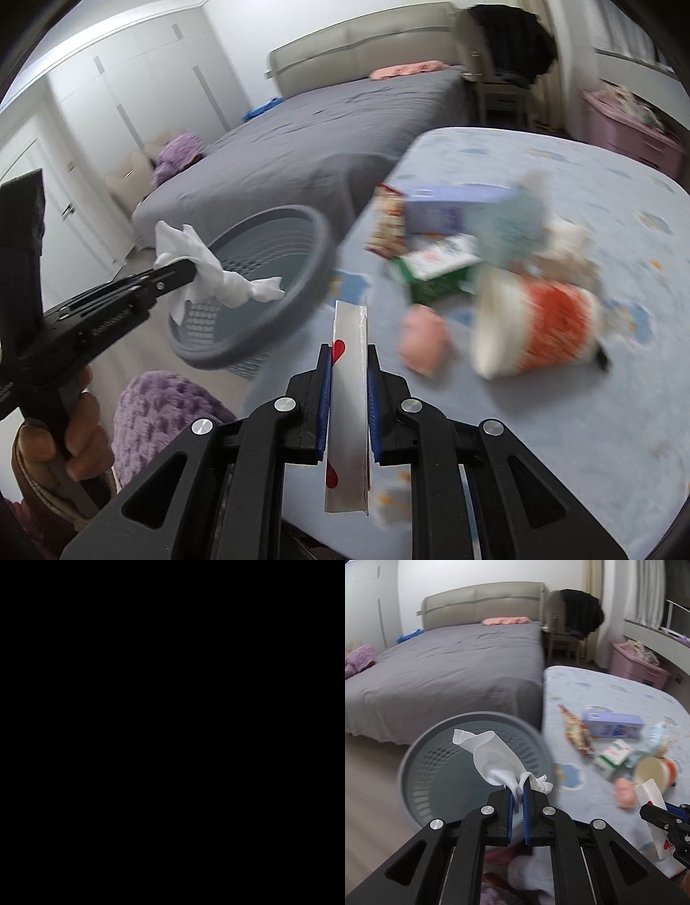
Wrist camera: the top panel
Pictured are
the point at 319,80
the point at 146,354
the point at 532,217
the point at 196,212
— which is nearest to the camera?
the point at 532,217

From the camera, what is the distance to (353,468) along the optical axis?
0.264 ft

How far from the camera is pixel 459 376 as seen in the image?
17.7 centimetres

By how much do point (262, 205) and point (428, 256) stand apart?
18.29 inches

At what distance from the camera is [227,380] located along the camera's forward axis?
80.3 cm

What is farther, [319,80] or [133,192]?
[319,80]

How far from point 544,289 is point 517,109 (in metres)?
2.04

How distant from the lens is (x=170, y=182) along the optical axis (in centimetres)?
119.4

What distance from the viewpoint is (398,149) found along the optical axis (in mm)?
454

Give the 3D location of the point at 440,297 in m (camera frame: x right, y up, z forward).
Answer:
(0.084, -0.003, 0.225)

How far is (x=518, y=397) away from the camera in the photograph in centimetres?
14.9

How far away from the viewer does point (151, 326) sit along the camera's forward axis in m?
1.18

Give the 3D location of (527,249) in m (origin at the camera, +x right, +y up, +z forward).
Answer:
(0.120, 0.029, 0.145)

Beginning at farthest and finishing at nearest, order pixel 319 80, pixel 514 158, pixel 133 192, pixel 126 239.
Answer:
1. pixel 126 239
2. pixel 319 80
3. pixel 133 192
4. pixel 514 158

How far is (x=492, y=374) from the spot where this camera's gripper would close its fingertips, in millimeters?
93

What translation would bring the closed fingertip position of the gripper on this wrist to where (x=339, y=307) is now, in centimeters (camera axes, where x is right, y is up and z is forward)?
(-0.4, 3.0, 0.1)

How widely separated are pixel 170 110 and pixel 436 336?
3.04 metres

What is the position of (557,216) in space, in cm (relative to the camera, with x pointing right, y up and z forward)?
(25.5, 9.4, 23.7)

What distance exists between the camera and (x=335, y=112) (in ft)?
2.69

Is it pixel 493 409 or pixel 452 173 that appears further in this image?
pixel 452 173

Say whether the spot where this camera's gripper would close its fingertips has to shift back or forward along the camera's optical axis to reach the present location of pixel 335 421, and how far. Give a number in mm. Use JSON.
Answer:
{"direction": "back", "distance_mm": 36}

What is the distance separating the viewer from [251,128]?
1.33 meters

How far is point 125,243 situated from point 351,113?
9.453 feet

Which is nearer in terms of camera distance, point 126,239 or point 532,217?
point 532,217

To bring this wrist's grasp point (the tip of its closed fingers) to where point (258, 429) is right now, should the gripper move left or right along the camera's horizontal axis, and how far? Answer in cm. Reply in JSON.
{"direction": "left", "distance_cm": 2.5}

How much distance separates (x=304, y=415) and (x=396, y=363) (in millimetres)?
137

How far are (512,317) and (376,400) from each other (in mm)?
95
